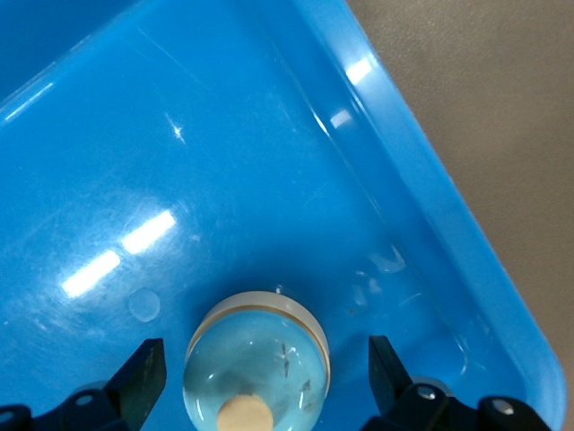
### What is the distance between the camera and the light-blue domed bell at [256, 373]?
127 mm

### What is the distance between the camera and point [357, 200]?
152 mm

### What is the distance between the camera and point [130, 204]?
157 mm

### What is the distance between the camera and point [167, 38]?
147 mm

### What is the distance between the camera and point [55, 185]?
157 mm

